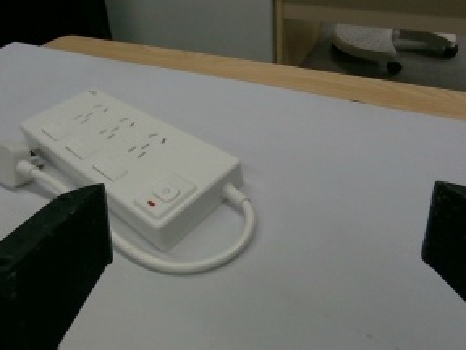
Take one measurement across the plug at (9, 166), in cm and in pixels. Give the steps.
Actual span ≈ 3.9 cm
Endpoints: (8, 142), (10, 187)
Span in pixels = √((10 − 8)² + (187 − 142)²) = 45 px
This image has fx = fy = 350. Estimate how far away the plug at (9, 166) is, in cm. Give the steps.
Distance = focal length × actual span ÷ span in pixels = 350 × 3.9 ÷ 45 = 30.3 cm
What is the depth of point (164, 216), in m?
0.23
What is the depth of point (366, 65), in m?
1.73
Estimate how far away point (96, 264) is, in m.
0.08
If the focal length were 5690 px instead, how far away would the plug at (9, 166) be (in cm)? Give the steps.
Distance = focal length × actual span ÷ span in pixels = 5690 × 3.9 ÷ 45 = 493.1 cm
